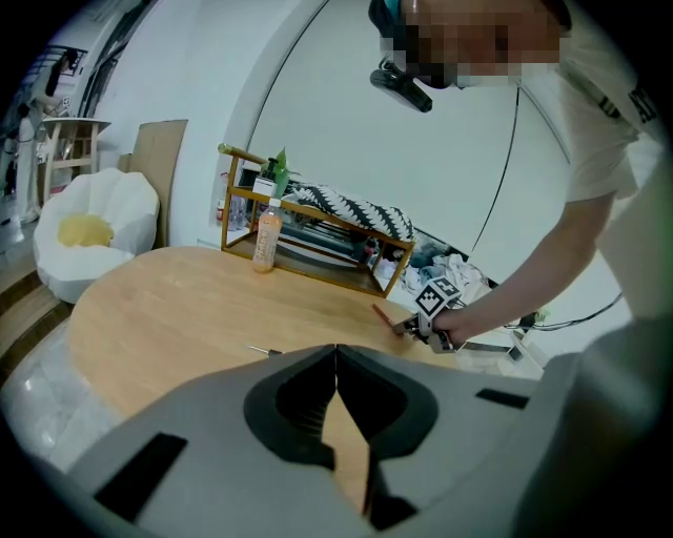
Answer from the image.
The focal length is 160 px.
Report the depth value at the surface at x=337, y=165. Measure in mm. Roughly 841 mm
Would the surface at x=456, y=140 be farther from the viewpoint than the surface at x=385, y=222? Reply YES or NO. YES
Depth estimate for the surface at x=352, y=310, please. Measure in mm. Roughly 466 mm
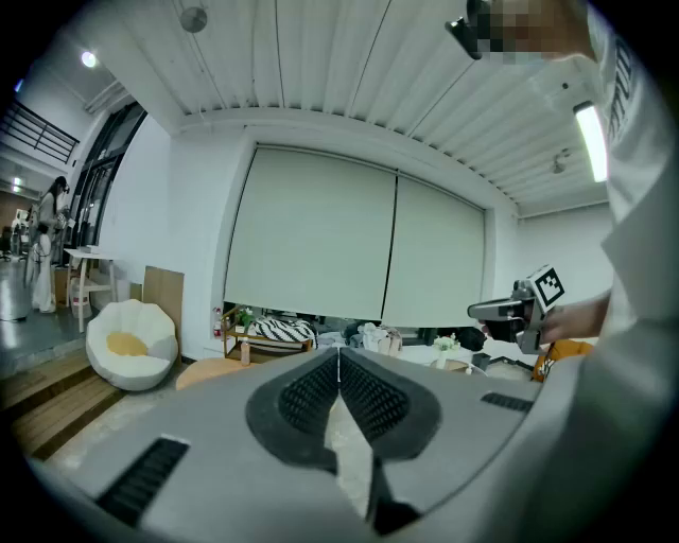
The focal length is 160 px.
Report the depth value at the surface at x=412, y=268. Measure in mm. Roughly 1882 mm
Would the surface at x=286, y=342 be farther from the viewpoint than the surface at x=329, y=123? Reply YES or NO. NO
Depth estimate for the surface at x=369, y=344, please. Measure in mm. Roughly 1583 mm
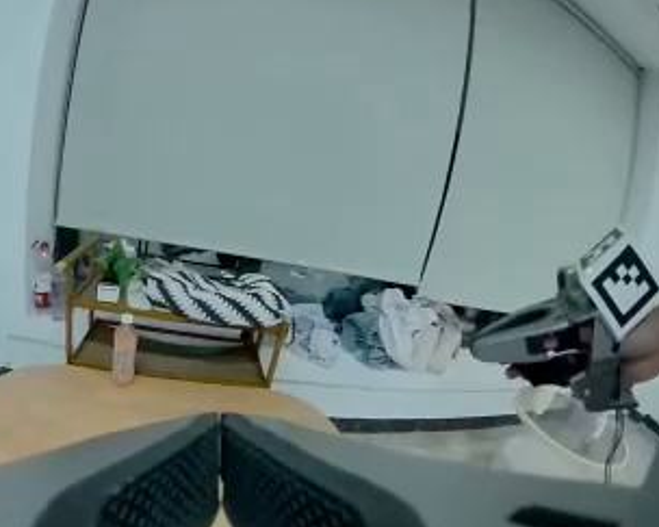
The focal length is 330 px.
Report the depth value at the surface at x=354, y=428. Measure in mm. Roughly 1655 mm
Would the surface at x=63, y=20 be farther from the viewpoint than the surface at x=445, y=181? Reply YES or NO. NO
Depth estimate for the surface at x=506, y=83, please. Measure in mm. Roughly 1636 mm
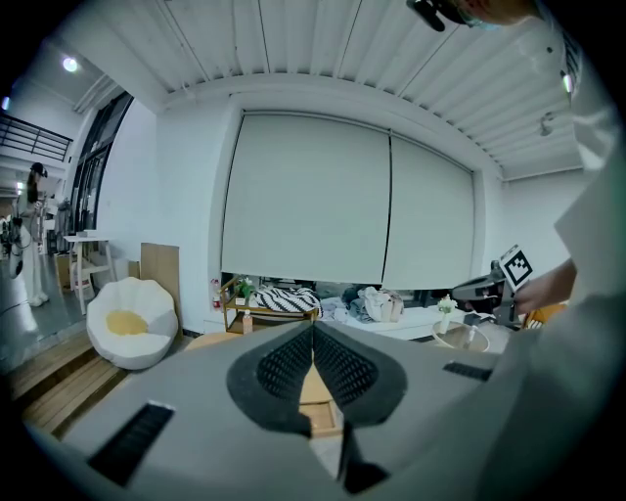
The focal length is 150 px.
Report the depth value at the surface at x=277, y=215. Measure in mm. Roughly 1427 mm
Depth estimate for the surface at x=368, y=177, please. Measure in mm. Roughly 1481 mm
